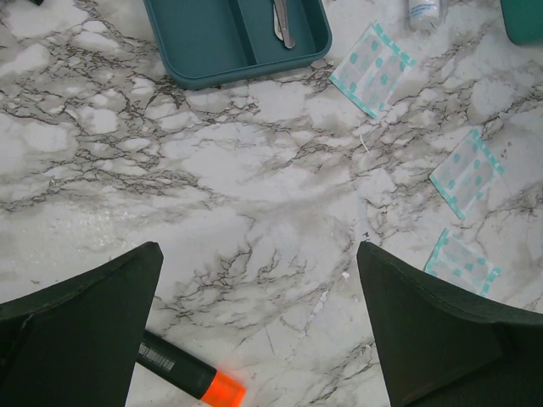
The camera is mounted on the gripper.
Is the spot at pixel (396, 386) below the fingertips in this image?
Yes
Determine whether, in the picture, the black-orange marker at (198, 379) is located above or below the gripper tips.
Below
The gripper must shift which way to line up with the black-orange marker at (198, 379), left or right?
Left
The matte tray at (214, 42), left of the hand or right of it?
Left
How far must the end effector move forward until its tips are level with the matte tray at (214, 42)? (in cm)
23.2 centimeters
